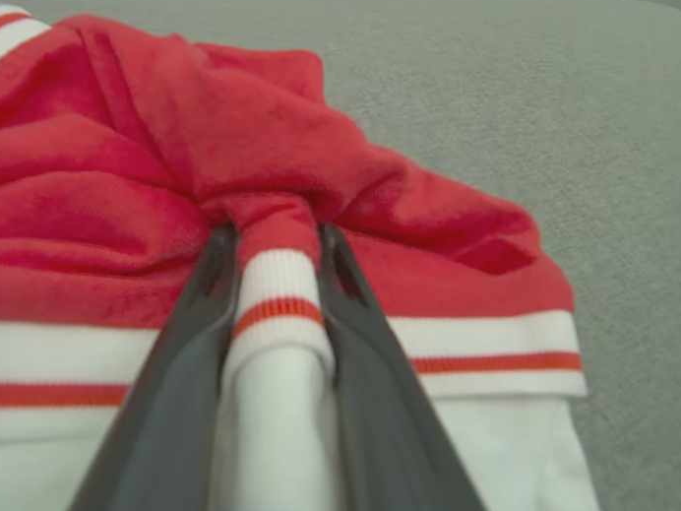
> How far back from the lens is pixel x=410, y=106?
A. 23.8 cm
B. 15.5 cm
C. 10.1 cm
A.
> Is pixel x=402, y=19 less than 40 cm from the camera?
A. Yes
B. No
A.
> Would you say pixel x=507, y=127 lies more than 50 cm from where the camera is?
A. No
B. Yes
A.
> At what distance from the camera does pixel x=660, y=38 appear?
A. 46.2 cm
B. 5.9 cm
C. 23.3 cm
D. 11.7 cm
A.
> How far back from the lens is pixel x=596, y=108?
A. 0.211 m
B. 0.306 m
B.
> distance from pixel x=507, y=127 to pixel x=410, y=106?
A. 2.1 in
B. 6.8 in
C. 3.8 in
A.
